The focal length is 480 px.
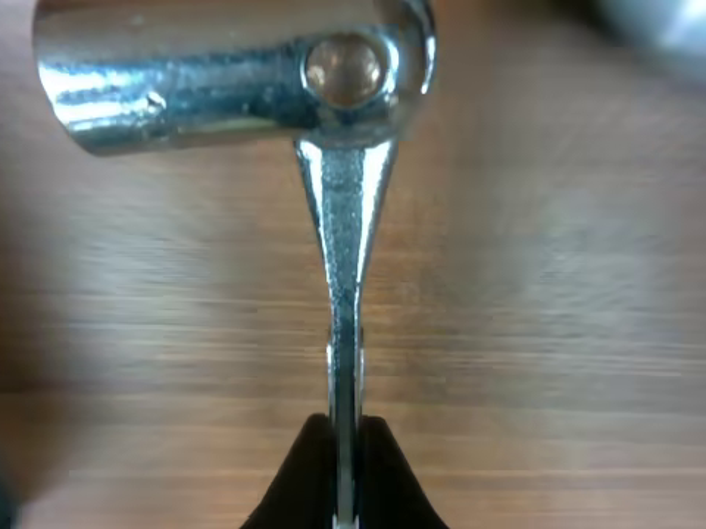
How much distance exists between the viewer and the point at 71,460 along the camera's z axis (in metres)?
0.140

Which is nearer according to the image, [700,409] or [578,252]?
[578,252]

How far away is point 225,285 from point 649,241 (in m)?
0.090

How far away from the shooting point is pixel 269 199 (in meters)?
0.092

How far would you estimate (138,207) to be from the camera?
0.305 feet

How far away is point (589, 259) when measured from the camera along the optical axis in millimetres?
101

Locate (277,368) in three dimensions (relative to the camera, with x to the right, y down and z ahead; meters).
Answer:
(-0.019, 0.026, 0.118)

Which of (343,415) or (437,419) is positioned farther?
(437,419)

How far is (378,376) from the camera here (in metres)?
0.120

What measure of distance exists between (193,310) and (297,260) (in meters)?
0.028

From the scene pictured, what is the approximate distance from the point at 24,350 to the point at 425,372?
0.098 meters

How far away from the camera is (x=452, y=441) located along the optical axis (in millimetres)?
136

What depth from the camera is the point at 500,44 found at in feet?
0.253

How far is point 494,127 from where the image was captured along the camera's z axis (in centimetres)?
8.5

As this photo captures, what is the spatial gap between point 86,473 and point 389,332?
10.7cm

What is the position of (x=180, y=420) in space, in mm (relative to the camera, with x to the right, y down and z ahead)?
(-47, 43, 129)

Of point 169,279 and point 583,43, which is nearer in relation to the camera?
point 583,43
